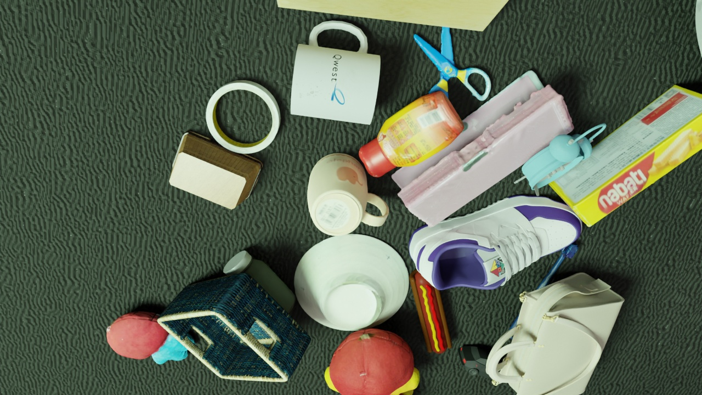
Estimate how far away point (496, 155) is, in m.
0.630
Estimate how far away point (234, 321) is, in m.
0.676
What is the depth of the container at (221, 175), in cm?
66.4
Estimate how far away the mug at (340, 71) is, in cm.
60.9
